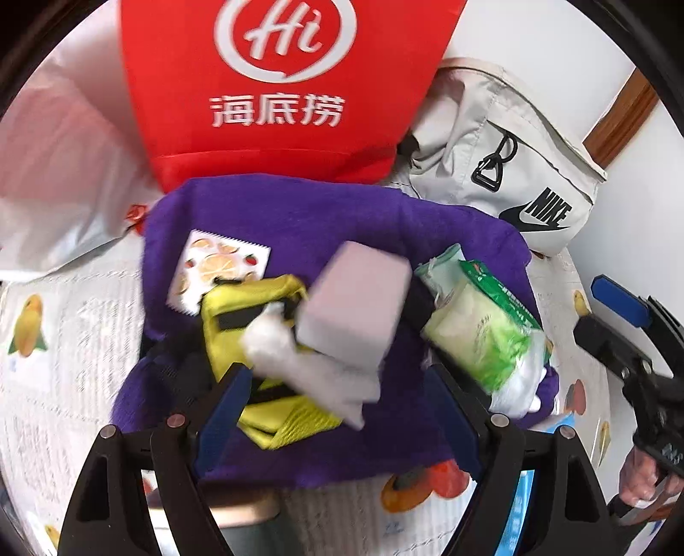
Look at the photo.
<question>what depth is the pale lilac sponge block at (355, 299) at</question>
<answer>6.1 in</answer>
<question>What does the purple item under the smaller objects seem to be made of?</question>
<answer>Soft fabric</answer>
<question>How far into the scene is the purple towel at (299, 213), counting from the camera?</question>
<answer>7.8 in</answer>
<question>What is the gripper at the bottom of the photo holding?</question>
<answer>Nothing; its jaws are open</answer>
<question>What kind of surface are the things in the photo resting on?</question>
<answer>They are on a table with a pale covering that has pictures of fruit on it.</answer>
